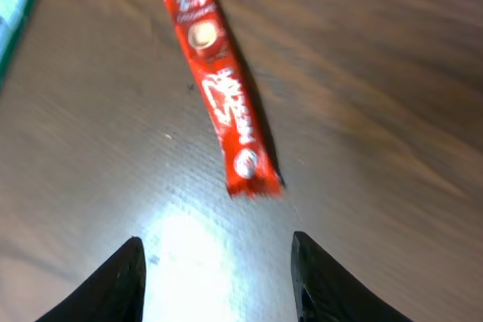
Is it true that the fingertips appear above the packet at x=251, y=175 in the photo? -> No.
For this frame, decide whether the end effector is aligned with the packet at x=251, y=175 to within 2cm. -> No.
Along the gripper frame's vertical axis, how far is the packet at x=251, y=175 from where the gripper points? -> Down: 3.6cm.
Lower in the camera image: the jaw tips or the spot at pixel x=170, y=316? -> The spot at pixel x=170, y=316.
